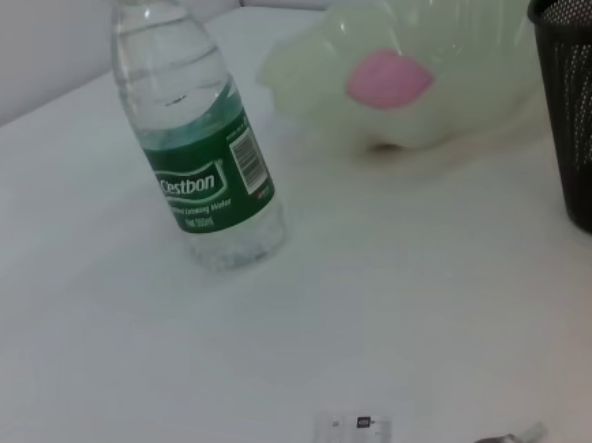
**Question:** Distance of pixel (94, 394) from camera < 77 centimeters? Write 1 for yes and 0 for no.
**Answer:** 1

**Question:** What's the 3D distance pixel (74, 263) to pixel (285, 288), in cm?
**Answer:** About 17.5 centimeters.

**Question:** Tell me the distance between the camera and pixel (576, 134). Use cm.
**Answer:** About 35.8 centimeters.

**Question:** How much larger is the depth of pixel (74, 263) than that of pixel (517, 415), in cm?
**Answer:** About 23.0 centimeters.

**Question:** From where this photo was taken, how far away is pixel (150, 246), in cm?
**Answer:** About 52.3 centimeters.

